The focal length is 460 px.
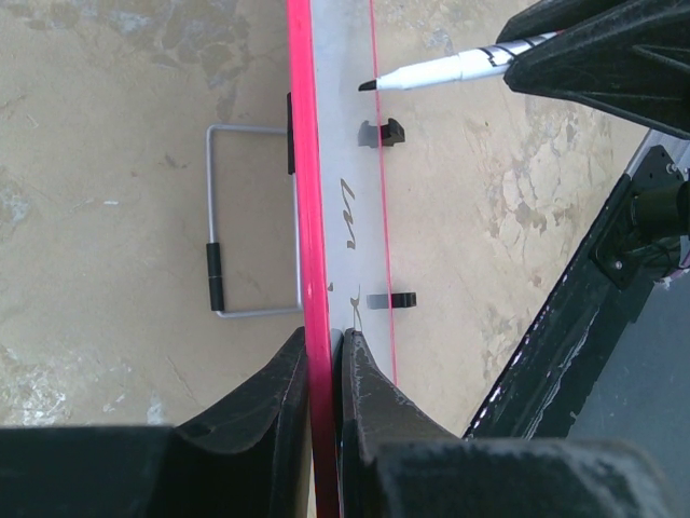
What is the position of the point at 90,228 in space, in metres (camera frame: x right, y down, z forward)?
(-0.182, -0.022, 0.333)

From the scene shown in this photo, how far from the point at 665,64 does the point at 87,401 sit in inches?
14.76

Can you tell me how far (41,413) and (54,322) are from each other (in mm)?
62

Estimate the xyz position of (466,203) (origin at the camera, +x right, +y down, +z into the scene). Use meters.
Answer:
(0.125, -0.057, 0.473)

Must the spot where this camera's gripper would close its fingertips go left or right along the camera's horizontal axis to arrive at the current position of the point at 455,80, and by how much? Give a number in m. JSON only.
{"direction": "right", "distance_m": 0.042}

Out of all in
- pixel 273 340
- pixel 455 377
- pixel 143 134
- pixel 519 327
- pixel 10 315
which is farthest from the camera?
pixel 519 327

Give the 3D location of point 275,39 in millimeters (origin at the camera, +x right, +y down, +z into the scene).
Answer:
(-59, -187, 397)

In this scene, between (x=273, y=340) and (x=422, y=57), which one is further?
(x=422, y=57)

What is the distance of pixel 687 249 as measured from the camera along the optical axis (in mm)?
558

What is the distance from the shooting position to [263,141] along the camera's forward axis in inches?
15.28

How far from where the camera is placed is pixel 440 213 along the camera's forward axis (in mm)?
459

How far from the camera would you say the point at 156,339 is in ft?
1.138

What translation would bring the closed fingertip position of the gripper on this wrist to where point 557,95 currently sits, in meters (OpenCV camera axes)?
(0.080, -0.083, 0.013)

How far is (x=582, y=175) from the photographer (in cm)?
54.7

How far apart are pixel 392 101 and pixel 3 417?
394 millimetres

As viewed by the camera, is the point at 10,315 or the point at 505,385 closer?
the point at 10,315

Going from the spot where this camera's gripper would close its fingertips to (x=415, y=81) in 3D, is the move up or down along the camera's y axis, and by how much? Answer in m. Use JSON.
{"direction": "up", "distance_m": 0.086}

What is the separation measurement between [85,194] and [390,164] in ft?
0.836

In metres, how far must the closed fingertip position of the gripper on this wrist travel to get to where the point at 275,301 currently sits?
0.243

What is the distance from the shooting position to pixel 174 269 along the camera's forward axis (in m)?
0.354

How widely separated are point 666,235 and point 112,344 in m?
0.582

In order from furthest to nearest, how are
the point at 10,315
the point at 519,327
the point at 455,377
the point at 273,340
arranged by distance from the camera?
the point at 519,327
the point at 455,377
the point at 273,340
the point at 10,315

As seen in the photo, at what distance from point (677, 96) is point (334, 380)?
158 millimetres

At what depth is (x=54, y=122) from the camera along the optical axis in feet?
1.073

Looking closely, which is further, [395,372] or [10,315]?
[395,372]

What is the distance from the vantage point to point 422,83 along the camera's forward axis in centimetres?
15.8

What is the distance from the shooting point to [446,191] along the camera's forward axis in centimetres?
46.4
